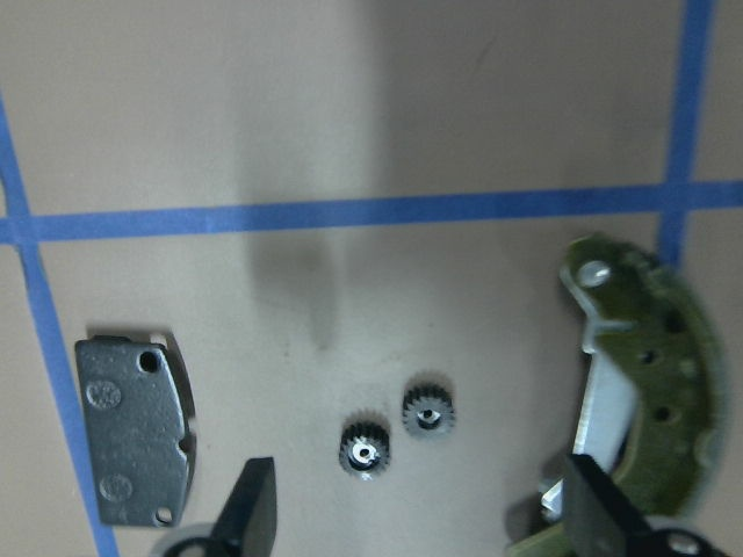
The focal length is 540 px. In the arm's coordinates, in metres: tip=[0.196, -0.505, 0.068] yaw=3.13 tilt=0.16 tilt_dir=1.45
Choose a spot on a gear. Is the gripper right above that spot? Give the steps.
Gear: pixel (430, 418)
Going straight down, the gripper lands at: (408, 378)
Error right in the image ≈ 0.008 m
Error up in the image ≈ -0.015 m
Image right, in the arm's axes = (cos(yaw), sin(yaw)) = (cos(3.13), sin(3.13)) = (-1.000, 0.012)
Image up, in the arm's axes = (-sin(yaw), cos(yaw)) = (-0.012, -1.000)
Move = error right · image right + error up · image up = 0.008 · (-1.000, 0.012) + (-0.015) · (-0.012, -1.000) = (-0.008, 0.015) m
Target = tip + move = (0.196, -0.505) + (-0.008, 0.015) = (0.188, -0.490) m
Length of the move = √((-0.008)² + 0.015²) = 0.017 m
Lined up (within 0.02 m)? 0.017 < 0.02, so yes
